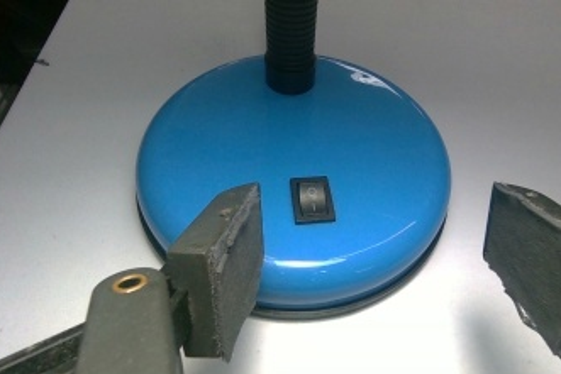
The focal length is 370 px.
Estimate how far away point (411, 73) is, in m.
0.241
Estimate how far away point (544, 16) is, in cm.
31.1
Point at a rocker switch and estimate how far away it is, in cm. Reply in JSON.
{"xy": [312, 202], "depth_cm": 13.9}
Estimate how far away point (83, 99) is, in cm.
19.5
